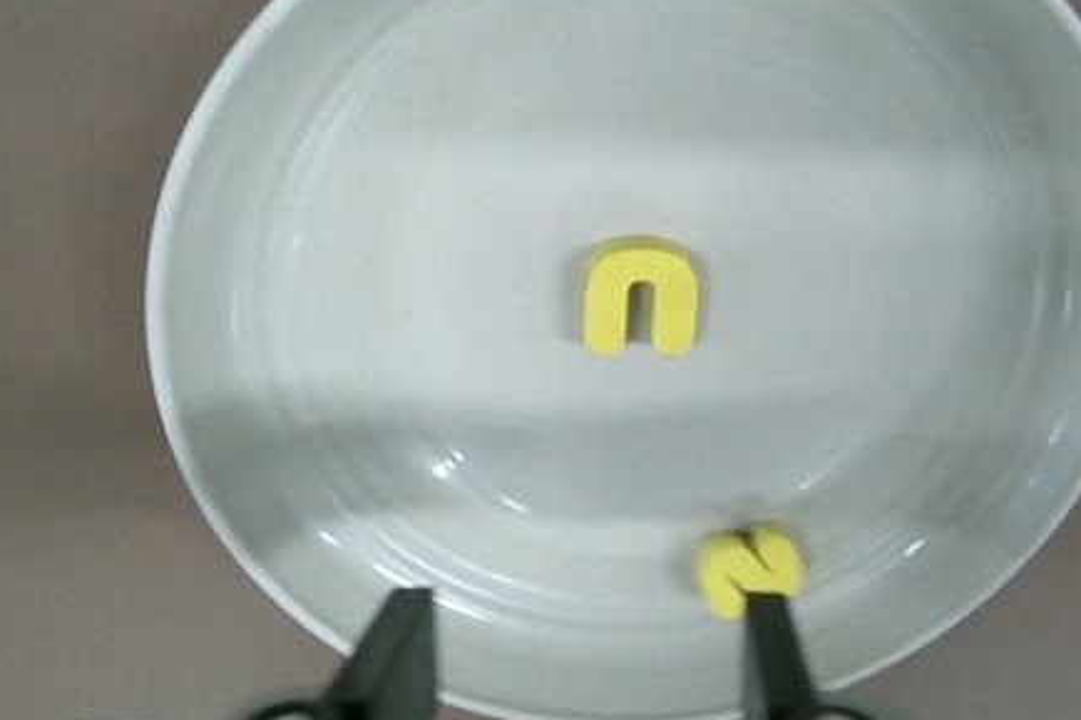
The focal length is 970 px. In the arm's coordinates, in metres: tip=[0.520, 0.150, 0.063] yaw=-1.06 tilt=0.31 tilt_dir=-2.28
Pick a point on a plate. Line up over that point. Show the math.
Plate: at (741, 48)
Where the gripper would land: (577, 444)
Gap right in the image ≈ 0.034 m
Gap up in the image ≈ 0.090 m
Image right, in the arm's axes = (cos(yaw), sin(yaw)) = (cos(-1.06), sin(-1.06)) = (0.489, -0.872)
Image up, in the arm's axes = (-sin(yaw), cos(yaw)) = (0.872, 0.489)
Move = gap right · image right + gap up · image up = 0.034 · (0.489, -0.872) + 0.090 · (0.872, 0.489) = (0.095, 0.014) m
Goal = tip + move = (0.520, 0.150) + (0.095, 0.014) = (0.615, 0.164) m
Length of the move = √(0.095² + 0.014²) = 0.096 m
Lined up already (within 0.02 m)? 0.096 ≥ 0.02, so no
